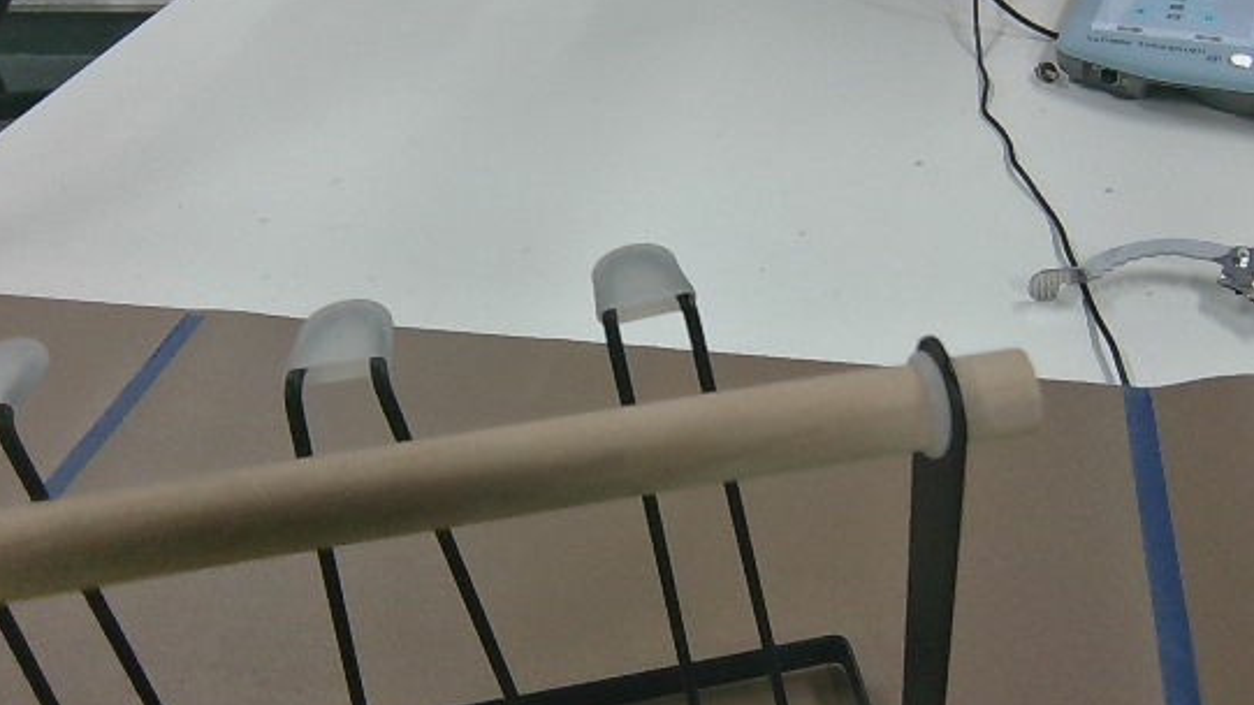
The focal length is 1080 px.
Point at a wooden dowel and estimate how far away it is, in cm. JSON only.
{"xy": [858, 413], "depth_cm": 16.6}
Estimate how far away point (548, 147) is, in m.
0.78
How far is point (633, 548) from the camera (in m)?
0.37
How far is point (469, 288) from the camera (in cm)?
65.8
